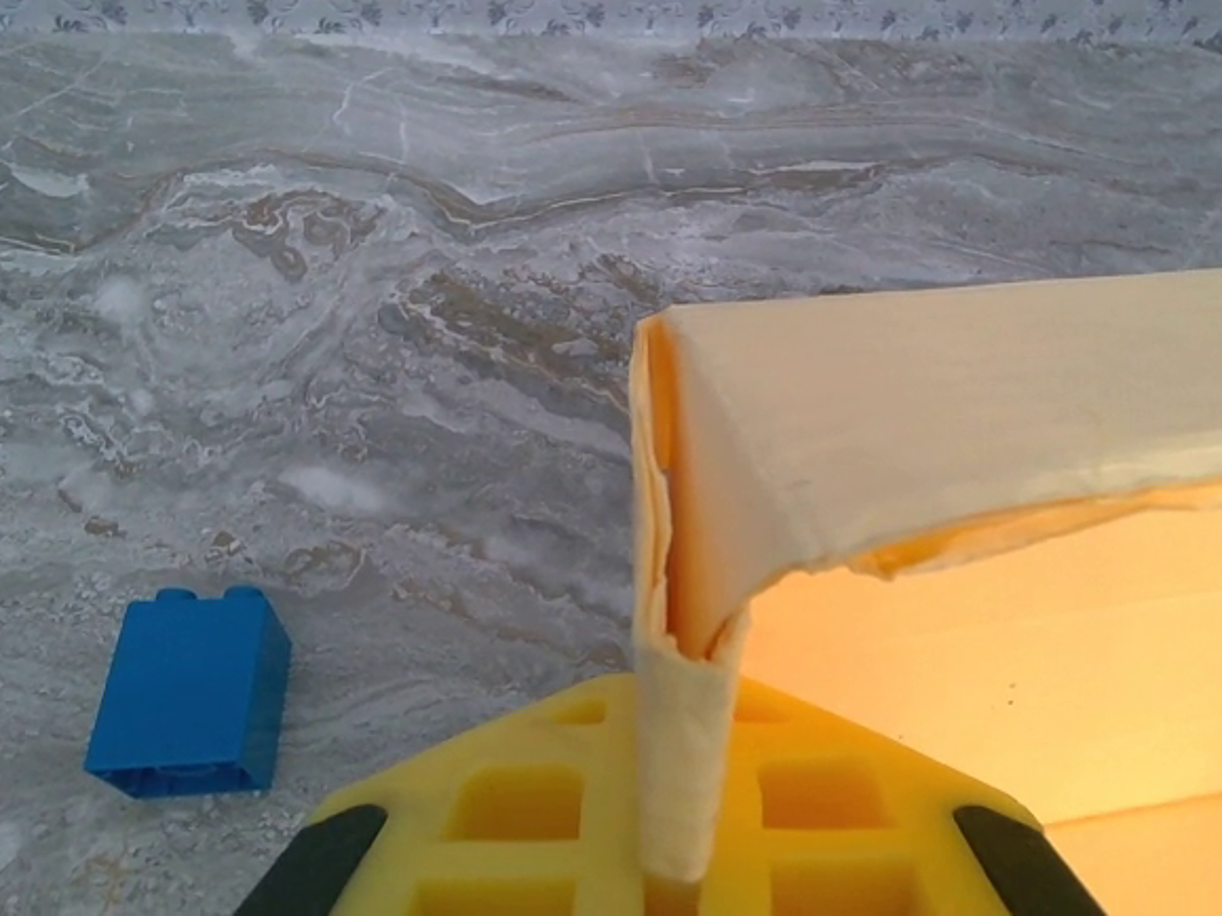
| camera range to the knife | No knife in view |
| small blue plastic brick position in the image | column 188, row 689 |
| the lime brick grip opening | Lime brick not visible |
